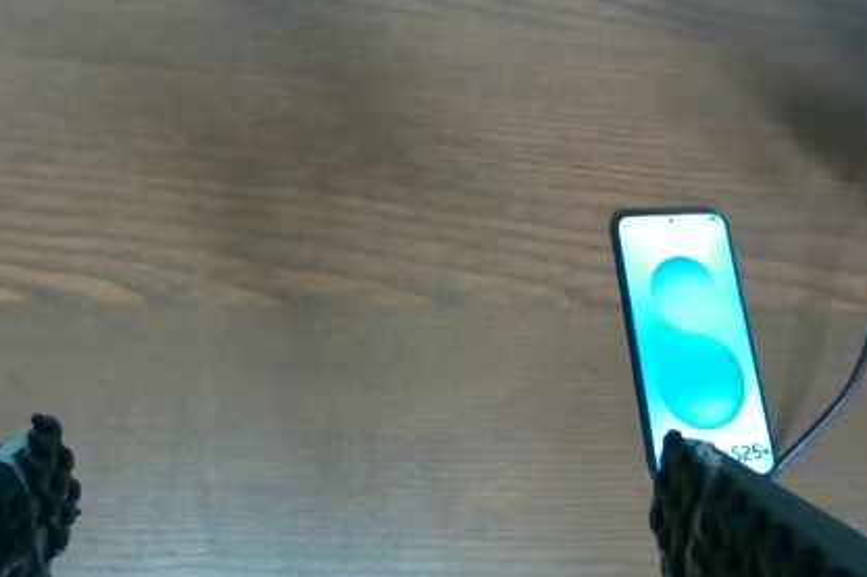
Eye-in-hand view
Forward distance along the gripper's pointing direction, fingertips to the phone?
About 26.9 centimetres.
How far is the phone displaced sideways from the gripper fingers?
18.8 centimetres to the right.
